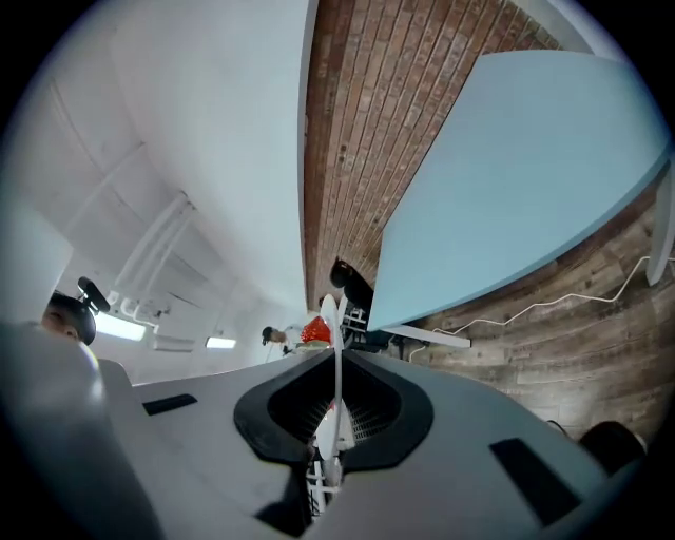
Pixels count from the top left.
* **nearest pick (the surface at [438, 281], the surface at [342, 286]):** the surface at [438, 281]
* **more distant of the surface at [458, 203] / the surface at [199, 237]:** the surface at [199, 237]
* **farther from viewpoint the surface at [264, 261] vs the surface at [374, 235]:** the surface at [264, 261]
